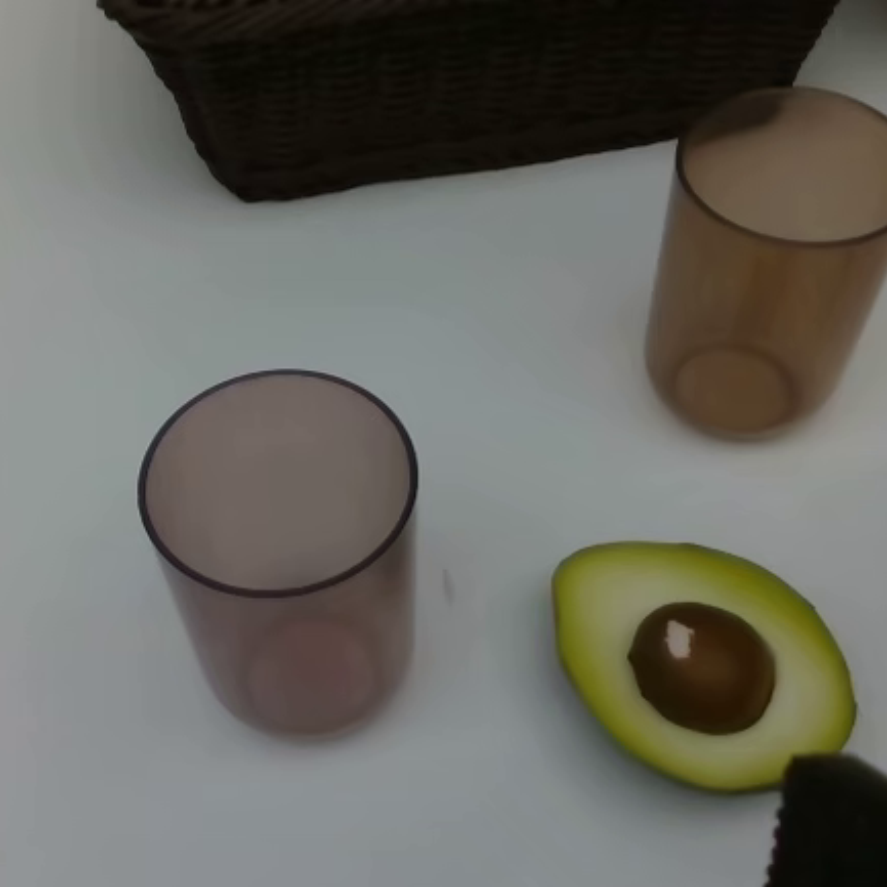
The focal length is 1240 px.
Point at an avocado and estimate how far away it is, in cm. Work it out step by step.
Location: (701, 660)
Endpoints: (566, 667), (847, 667)
Size in pixels = 847 − 566 = 281 px
True size ≈ 7.6 cm
Depth = focal length × true size / size in pixels = 1240 × 7.6 / 281 = 33.5 cm
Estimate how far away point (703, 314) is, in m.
0.392
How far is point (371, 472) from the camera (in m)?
0.354
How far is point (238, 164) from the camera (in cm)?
50.0
